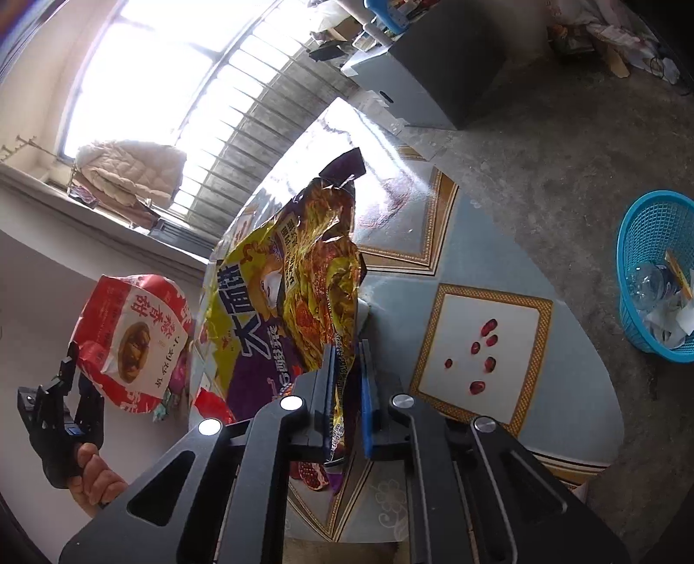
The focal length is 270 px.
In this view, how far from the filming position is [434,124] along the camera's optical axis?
0.880 metres

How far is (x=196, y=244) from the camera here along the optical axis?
5.569ft

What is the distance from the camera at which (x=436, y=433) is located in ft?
0.204

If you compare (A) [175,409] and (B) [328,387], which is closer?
(B) [328,387]

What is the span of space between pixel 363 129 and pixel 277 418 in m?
0.332

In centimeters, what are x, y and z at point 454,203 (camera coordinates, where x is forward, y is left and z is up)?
(16.4, -7.4, 5.7)

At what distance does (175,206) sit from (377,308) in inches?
107.07

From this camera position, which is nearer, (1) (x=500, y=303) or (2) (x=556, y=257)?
(1) (x=500, y=303)

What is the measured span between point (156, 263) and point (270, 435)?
157.9 centimetres

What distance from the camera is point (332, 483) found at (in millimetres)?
152

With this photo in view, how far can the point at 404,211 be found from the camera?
19.4cm

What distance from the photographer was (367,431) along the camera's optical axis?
71mm

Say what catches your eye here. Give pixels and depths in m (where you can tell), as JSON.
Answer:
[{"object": "round table", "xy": [564, 391]}, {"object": "grey cabinet", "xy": [417, 83], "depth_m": 0.670}, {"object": "blue mesh basket", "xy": [629, 243]}]

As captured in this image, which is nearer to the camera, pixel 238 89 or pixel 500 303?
pixel 500 303

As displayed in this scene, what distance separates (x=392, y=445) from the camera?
66 mm

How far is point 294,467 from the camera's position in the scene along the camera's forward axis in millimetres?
185

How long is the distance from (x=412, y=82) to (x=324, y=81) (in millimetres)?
1495

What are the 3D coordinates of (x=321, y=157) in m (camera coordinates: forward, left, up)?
(0.355, 0.034, 0.188)
